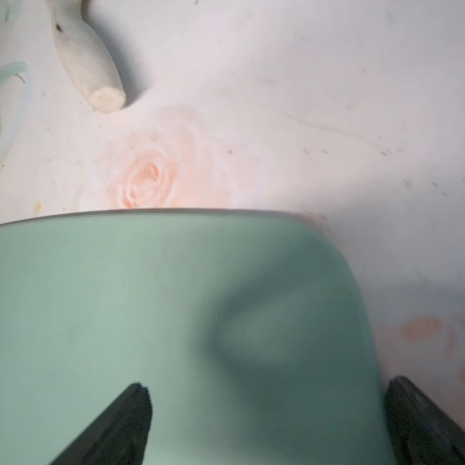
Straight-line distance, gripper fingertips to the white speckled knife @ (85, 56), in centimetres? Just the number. 17.7
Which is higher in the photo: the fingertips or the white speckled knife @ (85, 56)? the white speckled knife @ (85, 56)
